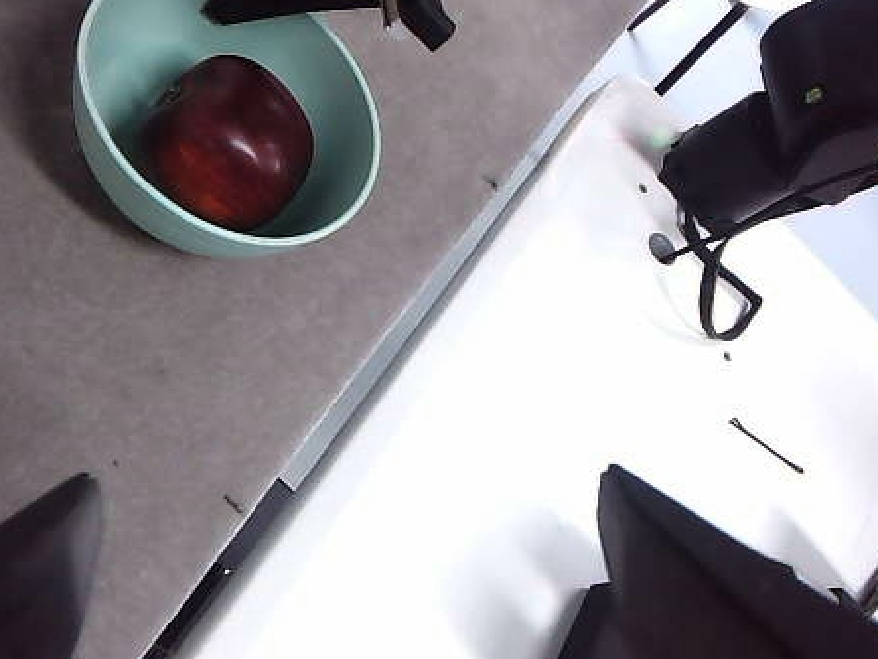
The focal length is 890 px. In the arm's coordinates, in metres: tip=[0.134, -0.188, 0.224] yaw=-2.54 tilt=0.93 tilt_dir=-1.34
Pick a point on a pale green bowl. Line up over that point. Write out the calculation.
Pale green bowl: at (146, 32)
Spot straight below the gripper: (74, 643)
Offset right in the image ≈ -0.009 m (measured parallel to the ground, though from here the point appears right of the landing spot)
Offset up in the image ≈ 0.221 m
Image right, in the arm's axes = (cos(yaw), sin(yaw)) = (cos(-2.54), sin(-2.54)) = (-0.824, -0.566)
Image up, in the arm's axes = (-sin(yaw), cos(yaw)) = (0.566, -0.824)
Move = offset right × image right + offset up × image up = -0.009 × (-0.824, -0.566) + 0.221 × (0.566, -0.824) = (0.133, -0.177) m
New position = tip + move = (0.134, -0.188) + (0.133, -0.177) = (0.267, -0.365) m
Distance to move = √(0.133² + (-0.177)²) = 0.221 m
Lined up before moving (within 0.02 m)? 0.221 ≥ 0.02, so no
